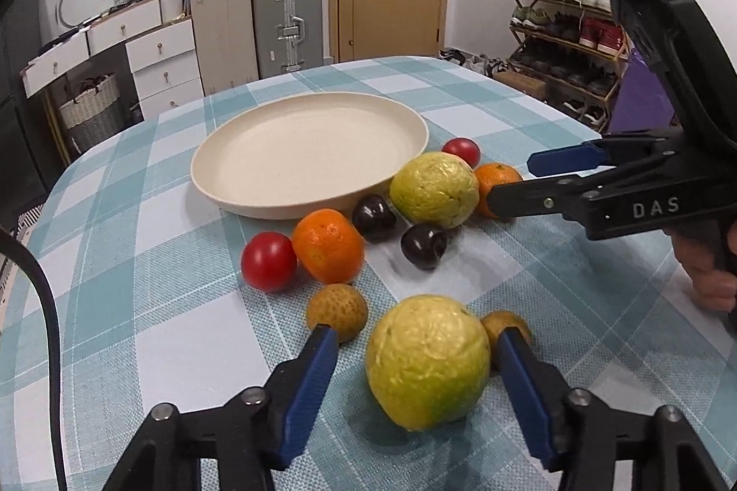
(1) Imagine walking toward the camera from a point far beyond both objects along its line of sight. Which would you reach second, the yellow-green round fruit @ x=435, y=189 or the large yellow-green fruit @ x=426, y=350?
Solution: The large yellow-green fruit
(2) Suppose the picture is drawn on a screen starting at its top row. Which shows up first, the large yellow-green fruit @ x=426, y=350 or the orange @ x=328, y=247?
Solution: The orange
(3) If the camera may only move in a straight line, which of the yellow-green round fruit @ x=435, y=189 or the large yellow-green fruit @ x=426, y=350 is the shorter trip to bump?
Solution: The large yellow-green fruit
